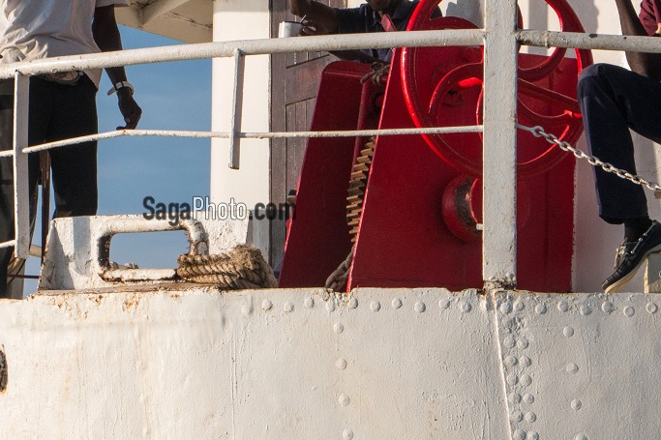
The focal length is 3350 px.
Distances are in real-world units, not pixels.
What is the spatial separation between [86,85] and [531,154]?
2.71 metres

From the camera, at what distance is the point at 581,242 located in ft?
47.1

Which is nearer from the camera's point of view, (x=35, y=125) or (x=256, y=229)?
(x=35, y=125)

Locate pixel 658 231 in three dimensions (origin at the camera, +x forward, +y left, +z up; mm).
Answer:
(11740, -1146, -41)

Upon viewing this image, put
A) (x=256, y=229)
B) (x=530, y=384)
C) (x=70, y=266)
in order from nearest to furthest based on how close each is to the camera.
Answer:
(x=530, y=384), (x=70, y=266), (x=256, y=229)

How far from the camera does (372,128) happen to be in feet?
48.3

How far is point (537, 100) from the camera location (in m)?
13.9

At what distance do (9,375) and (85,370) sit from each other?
0.58 meters

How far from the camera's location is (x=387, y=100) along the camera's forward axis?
43.8ft

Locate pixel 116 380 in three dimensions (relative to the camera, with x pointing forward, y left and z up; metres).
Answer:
(12.51, 0.80, -0.60)

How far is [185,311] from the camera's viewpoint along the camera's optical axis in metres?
12.2

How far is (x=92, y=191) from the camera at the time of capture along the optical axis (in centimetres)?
1543

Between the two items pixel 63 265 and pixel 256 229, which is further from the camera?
pixel 256 229

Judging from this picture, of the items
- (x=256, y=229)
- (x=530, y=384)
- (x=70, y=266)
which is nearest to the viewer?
(x=530, y=384)

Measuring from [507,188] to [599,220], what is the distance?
2893 millimetres

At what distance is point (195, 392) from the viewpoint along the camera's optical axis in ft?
39.9

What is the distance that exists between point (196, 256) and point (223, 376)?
4.63 feet

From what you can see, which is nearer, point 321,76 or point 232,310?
point 232,310

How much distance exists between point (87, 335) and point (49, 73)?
4.50ft

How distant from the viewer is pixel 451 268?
13.4 meters

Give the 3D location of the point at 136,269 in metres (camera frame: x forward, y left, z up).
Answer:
(14.01, 0.81, -0.21)

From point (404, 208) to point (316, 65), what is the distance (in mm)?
5795

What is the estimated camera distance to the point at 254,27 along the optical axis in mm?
20508
